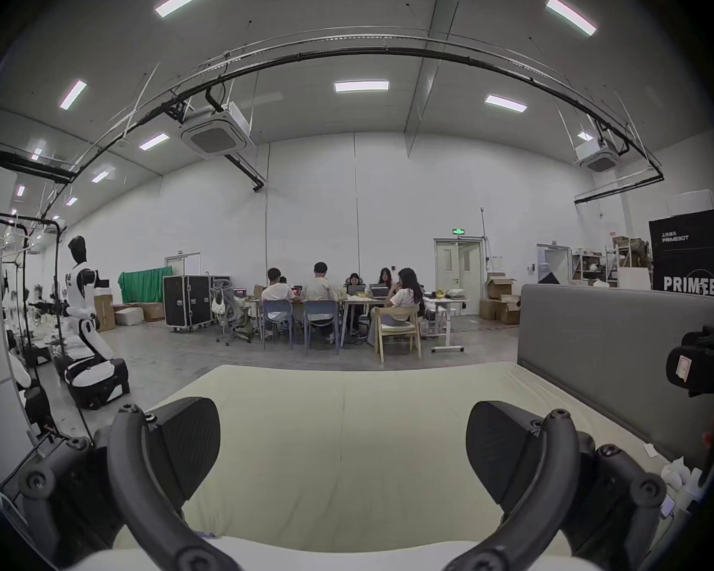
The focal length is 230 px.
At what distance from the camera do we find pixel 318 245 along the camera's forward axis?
20.369 ft

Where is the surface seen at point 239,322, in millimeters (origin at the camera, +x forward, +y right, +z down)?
(3788, -2107, 655)

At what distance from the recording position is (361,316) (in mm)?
4888

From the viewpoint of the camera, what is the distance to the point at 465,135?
590.1 centimetres

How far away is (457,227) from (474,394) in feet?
19.828

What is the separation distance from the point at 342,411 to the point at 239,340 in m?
3.760

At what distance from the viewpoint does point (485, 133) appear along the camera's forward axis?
5.574m

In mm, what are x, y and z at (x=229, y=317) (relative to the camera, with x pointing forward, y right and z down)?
(3597, -2207, 551)

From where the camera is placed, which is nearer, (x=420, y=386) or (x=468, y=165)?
(x=420, y=386)

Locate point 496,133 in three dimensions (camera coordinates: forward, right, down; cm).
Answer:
(543.0, 440.6, -478.5)

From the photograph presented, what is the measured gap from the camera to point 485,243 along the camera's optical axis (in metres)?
6.110

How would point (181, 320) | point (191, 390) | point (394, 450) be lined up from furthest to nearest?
1. point (181, 320)
2. point (191, 390)
3. point (394, 450)

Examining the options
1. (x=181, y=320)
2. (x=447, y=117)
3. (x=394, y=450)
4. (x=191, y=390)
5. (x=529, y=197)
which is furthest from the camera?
(x=529, y=197)

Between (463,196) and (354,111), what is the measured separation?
386.6 cm

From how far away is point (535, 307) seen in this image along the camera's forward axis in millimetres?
1115

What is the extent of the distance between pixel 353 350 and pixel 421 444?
2.879m

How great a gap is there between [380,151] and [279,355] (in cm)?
605.5

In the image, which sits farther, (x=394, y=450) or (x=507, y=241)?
(x=507, y=241)

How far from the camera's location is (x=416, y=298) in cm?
284.3

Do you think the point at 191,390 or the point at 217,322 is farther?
the point at 217,322

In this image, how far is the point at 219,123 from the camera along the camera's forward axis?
233.3 cm

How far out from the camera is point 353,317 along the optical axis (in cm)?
439.8

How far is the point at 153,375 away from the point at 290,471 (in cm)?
274.3
